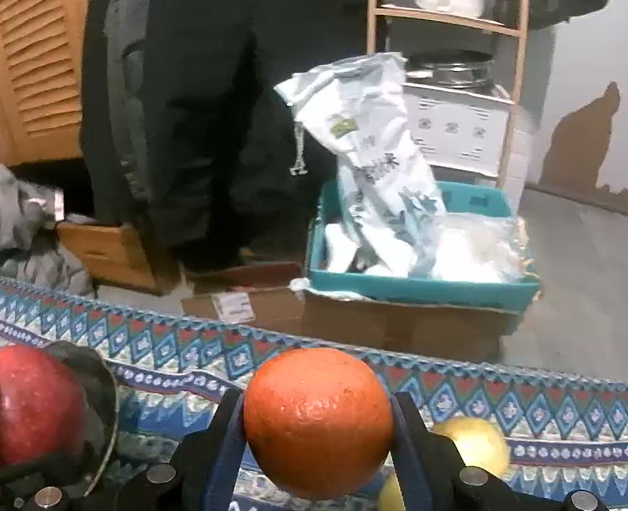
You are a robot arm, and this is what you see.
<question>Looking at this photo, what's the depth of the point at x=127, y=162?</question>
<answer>63.9 centimeters</answer>
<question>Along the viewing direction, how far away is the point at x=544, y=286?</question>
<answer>102.9 centimeters</answer>
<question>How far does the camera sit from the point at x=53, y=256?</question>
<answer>89.6 centimeters</answer>
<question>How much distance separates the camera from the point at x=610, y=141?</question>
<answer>124.3 centimeters</answer>
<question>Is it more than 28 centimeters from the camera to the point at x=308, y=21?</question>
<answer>Yes</answer>
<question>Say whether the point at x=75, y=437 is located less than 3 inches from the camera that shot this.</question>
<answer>No</answer>
